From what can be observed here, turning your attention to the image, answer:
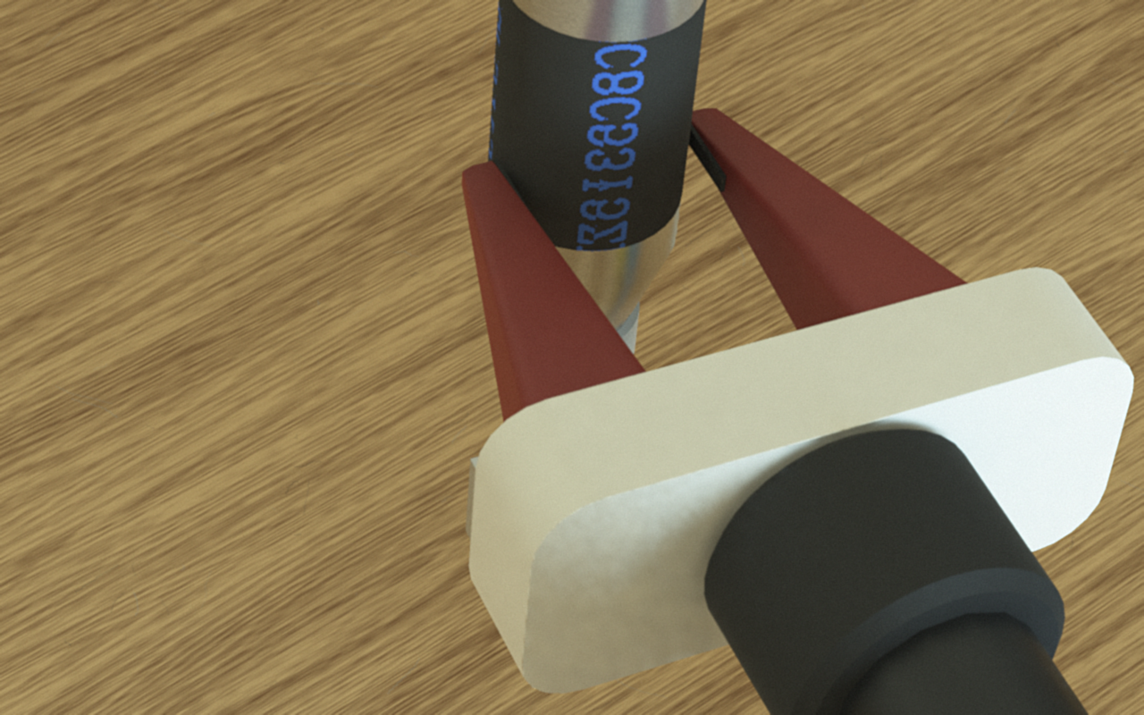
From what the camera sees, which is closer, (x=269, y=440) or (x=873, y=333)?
(x=873, y=333)

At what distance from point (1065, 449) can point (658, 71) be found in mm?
112

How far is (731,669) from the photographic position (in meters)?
1.028

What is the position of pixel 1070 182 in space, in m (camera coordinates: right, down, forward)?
(0.180, -0.063, 1.180)

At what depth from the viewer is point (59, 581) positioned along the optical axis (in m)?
1.052

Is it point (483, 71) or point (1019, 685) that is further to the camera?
point (483, 71)

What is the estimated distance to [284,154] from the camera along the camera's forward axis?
3.903 feet

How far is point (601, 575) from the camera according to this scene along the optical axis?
1.990ft

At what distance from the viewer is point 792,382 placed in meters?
0.614

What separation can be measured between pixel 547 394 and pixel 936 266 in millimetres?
89

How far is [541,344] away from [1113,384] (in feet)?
0.366

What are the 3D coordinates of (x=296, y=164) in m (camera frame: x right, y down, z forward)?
(-0.100, -0.070, 1.186)

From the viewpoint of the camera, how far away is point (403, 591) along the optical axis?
1050mm

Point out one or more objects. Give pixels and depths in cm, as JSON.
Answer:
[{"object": "bottle", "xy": [599, 132], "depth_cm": 66.7}]

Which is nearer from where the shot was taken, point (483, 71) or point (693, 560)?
point (693, 560)

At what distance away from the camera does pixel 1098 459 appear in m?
0.649

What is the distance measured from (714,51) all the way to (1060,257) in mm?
162

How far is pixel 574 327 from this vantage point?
0.642 metres
